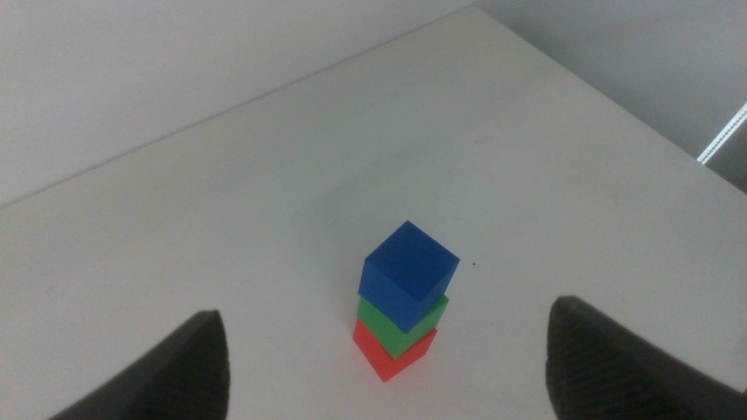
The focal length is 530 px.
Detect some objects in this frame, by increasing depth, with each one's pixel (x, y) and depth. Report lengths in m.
- blue cube: [403, 278]; 0.361 m
- green cube: [390, 336]; 0.407 m
- red cube: [382, 362]; 0.447 m

